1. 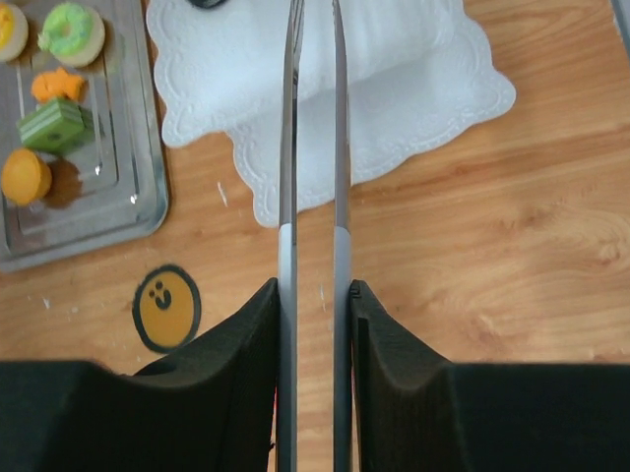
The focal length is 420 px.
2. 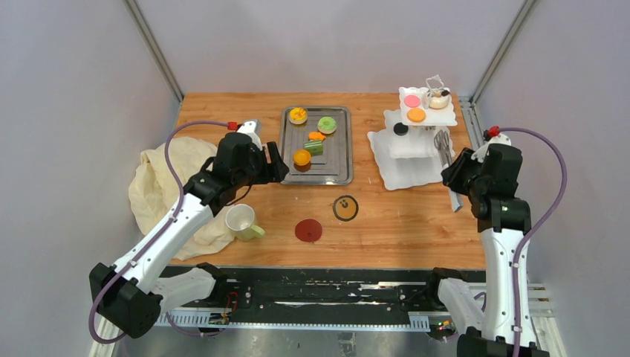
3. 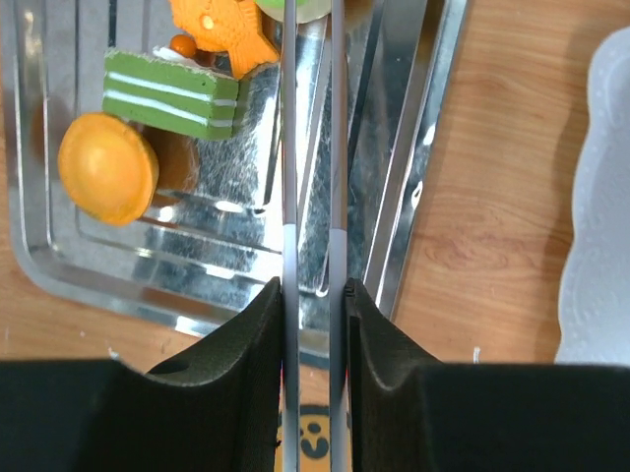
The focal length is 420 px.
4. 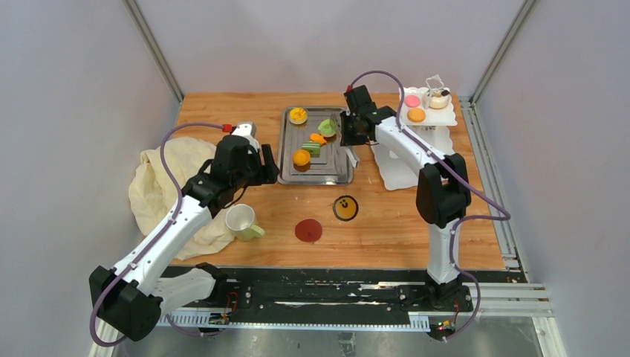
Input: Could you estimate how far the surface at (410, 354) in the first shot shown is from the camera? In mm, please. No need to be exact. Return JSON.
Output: {"result_mm": 82}
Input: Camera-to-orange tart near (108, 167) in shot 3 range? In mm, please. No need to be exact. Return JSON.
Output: {"result_mm": 237}
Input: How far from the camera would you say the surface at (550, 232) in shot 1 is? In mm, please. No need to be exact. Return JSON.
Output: {"result_mm": 334}
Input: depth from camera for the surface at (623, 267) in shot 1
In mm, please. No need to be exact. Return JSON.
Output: {"result_mm": 315}
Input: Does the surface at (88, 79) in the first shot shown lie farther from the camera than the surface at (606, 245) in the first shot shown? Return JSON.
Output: {"result": true}
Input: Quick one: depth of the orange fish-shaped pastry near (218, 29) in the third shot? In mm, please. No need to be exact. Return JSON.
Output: {"result_mm": 219}
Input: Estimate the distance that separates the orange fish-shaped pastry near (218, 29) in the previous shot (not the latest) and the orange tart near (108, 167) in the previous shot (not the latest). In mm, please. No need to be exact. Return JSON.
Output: {"result_mm": 96}
